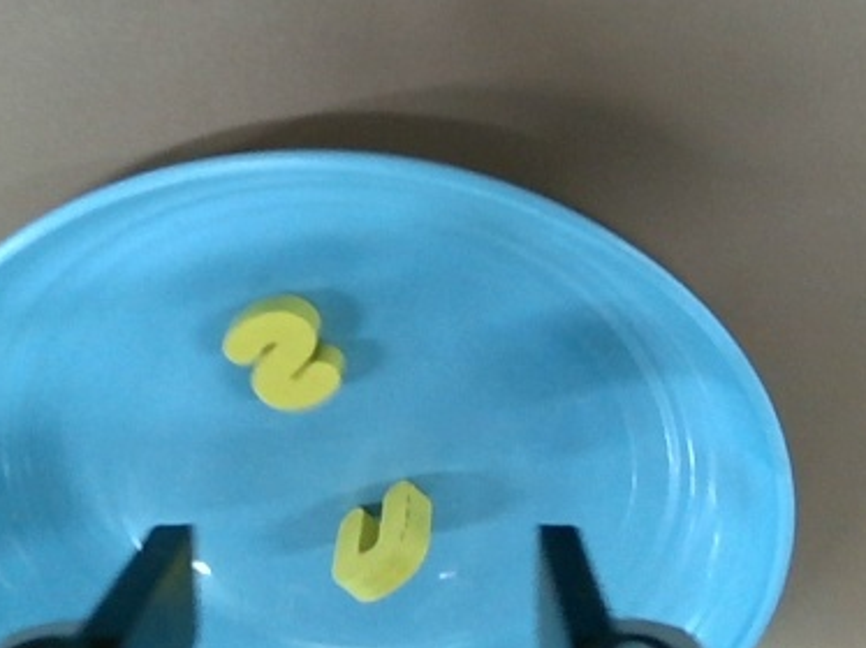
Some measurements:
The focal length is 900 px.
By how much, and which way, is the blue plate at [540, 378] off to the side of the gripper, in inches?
About 1.4 in right.

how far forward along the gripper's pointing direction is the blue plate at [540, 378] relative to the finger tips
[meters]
Still 0.033 m.

